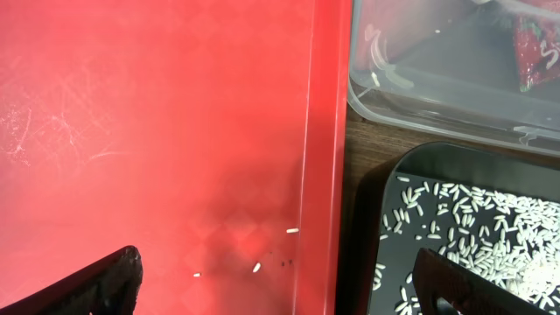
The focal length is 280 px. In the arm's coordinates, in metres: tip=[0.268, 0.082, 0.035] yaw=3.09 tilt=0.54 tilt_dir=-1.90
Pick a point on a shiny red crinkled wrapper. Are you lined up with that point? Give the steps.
Shiny red crinkled wrapper: at (537, 30)
Spot straight below the gripper: (262, 235)
Error right in the picture ≈ 0.165 m
Error up in the picture ≈ 0.120 m
Picture right, in the arm's axes = (cos(yaw), sin(yaw)) = (cos(3.09), sin(3.09)) = (-0.999, 0.052)
Picture up, in the arm's axes = (-sin(yaw), cos(yaw)) = (-0.052, -0.999)
Move = error right * picture right + error up * picture up = 0.165 * (-0.999, 0.052) + 0.120 * (-0.052, -0.999) = (-0.171, -0.111) m
Target = tip + move = (0.268, 0.082) + (-0.171, -0.111) = (0.097, -0.029) m
Length of the move = sqrt((-0.171)^2 + (-0.111)^2) = 0.204 m
Lined up (within 0.02 m)? 0.204 >= 0.02, so no
